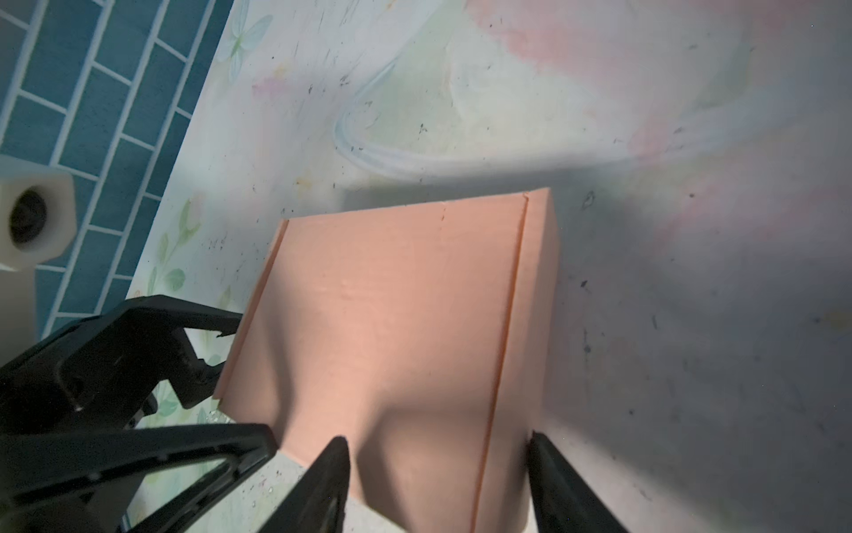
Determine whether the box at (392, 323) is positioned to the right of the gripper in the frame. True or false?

false

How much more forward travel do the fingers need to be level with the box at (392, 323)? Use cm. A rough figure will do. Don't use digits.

three centimetres

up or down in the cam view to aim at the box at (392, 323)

up

